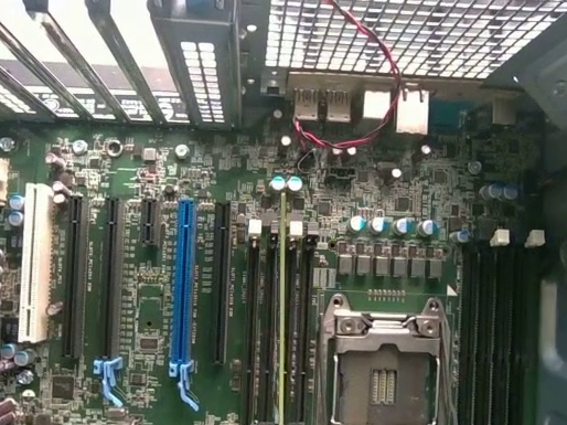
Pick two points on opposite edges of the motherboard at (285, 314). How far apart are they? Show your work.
Physical span ~ 26.4 cm
Edge pixels: (1, 329), (461, 306)
Span in the image = sqrt((461 - 1)**2 + (329 - 306)**2) = 461 px
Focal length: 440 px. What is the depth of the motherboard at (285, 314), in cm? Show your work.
Distance = focal length * physical span / span in the image = 440 * 26.4 / 461 = 25.2 cm
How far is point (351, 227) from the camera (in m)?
0.248
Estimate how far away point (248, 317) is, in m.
0.248
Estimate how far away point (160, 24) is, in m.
0.145
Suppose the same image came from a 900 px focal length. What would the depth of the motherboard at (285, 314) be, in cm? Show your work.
Distance = focal length * physical span / span in the image = 900 * 26.4 / 461 = 51.5 cm
